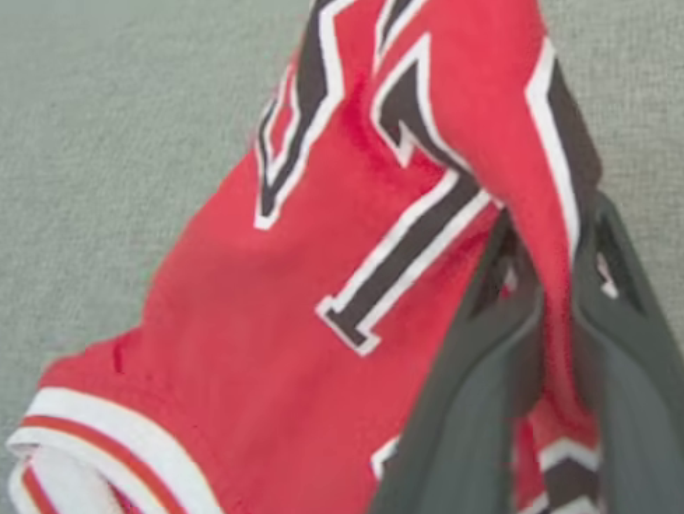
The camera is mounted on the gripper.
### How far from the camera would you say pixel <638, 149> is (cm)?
Approx. 19.9 cm.

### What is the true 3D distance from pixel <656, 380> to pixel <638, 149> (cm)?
Approx. 15.2 cm.

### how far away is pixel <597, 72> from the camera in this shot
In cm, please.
Approx. 21.6 cm.

